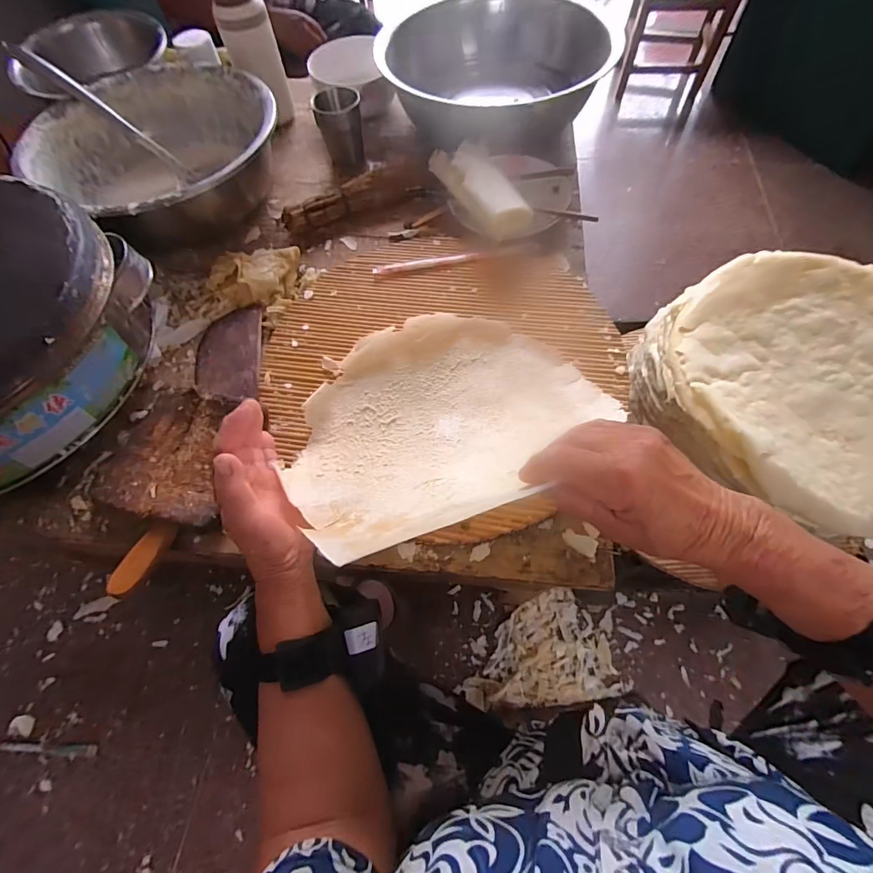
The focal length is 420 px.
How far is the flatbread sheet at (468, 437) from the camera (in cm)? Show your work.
Edges: (304, 533), (624, 410)
Real size ≈ 33.2 cm
Size in the image = sqrt((624 - 304)^2 + (533 - 410)^2) = 343 px
Distance = focal length * real size / size in the image = 420 * 33.2 / 343 = 40.7 cm
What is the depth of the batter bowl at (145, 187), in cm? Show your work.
Edges: (13, 157), (272, 157)
Real size ≈ 39.6 cm
Size in the image = 272 - 13 = 259 px
Distance = focal length * real size / size in the image = 420 * 39.6 / 259 = 64.2 cm
